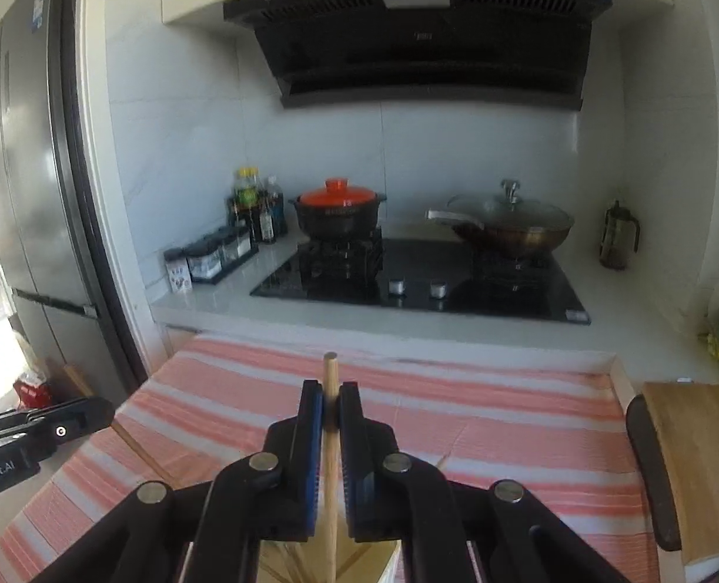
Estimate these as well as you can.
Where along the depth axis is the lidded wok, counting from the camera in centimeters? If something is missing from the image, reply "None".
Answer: 67.9
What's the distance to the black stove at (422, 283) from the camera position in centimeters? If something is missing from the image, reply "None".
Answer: 82.9
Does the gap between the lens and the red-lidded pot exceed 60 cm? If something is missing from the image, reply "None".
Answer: yes
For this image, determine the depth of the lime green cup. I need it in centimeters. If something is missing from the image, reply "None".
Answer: None
